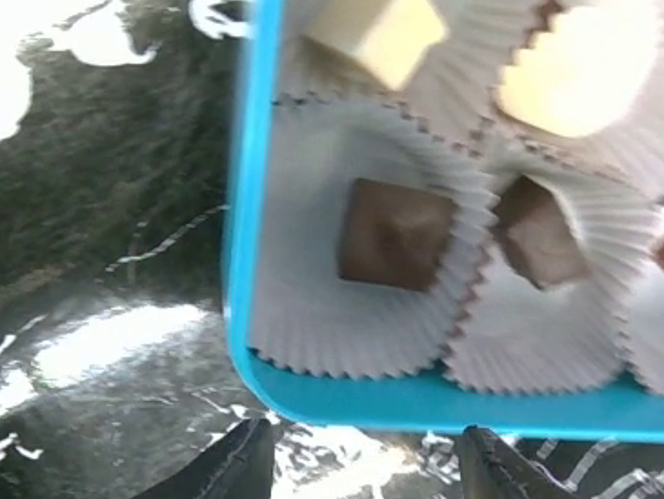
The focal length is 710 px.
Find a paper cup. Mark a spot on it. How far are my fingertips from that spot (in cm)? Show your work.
Where the fingertips would meet: at (366, 448), depth ≈ 14.9 cm
Paper cup: at (319, 323), depth ≈ 19.6 cm
Forward = object depth - fingertip depth = 19.6 - 14.9 = 4.7 cm
Right of the fingertips ≈ -1.4 cm
Down from the fingertips ≈ -2.8 cm
Total distance = sqrt(forward^2 + right^2 + down^2) = sqrt(4.7^2 + (-1.4)^2 + (-2.8)^2) = 5.6 cm
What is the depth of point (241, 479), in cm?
11.8
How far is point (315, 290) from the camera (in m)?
0.20
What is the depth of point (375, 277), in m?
0.19
